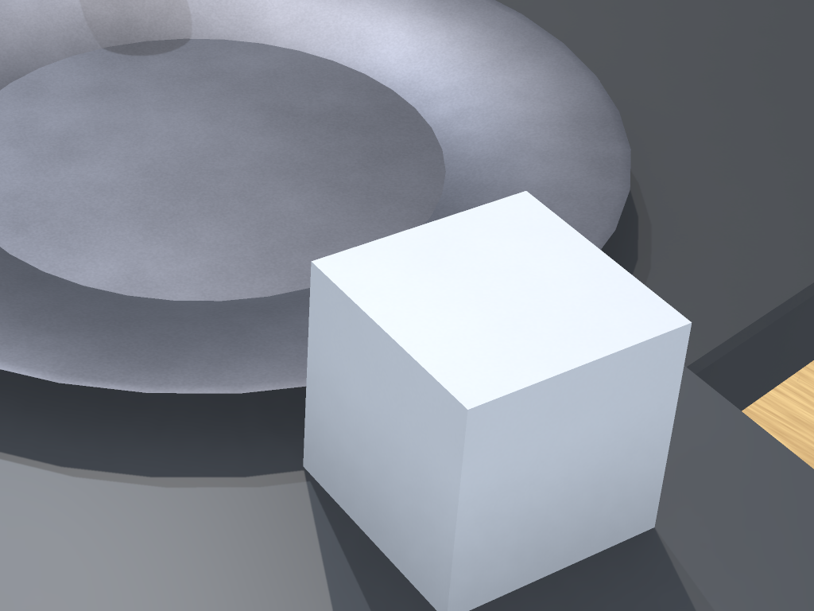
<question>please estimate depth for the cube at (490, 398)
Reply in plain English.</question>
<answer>The cube at (490, 398) appears at a camera distance of 38.0cm.</answer>
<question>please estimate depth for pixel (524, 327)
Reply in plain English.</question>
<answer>Pixel (524, 327) appears at a camera distance of 39.9cm.</answer>
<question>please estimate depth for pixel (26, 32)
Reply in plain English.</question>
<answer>Pixel (26, 32) appears at a camera distance of 58.4cm.</answer>
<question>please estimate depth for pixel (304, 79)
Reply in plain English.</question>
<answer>Pixel (304, 79) appears at a camera distance of 58.1cm.</answer>
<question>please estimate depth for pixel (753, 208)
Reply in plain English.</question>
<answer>Pixel (753, 208) appears at a camera distance of 54.6cm.</answer>
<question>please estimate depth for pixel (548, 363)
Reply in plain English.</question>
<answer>Pixel (548, 363) appears at a camera distance of 39.0cm.</answer>
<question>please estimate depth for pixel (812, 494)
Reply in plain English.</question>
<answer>The distance between the lens and pixel (812, 494) is 44.9cm.</answer>
